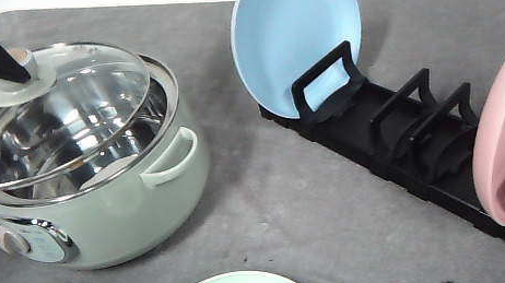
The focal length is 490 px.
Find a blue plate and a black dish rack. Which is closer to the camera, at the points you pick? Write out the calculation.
Blue plate: pixel (295, 10), depth ≈ 62.8 cm
Black dish rack: pixel (409, 141), depth ≈ 50.8 cm
Compare the depths: 50.8 < 62.8
Answer: black dish rack
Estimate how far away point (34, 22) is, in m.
1.040
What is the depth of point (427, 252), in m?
0.501
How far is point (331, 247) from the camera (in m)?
0.528
